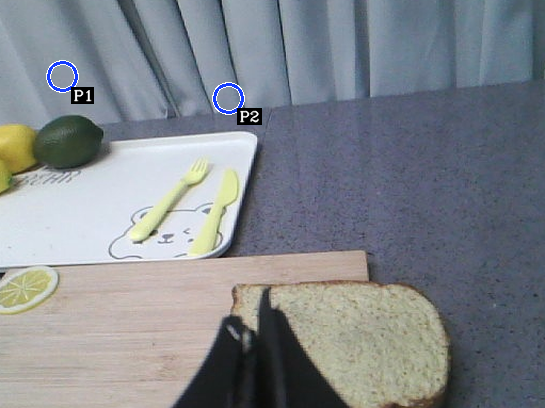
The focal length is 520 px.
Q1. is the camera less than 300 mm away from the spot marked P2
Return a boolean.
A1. False

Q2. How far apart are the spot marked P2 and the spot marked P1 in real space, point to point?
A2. 251 mm.

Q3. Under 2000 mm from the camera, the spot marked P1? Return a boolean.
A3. True

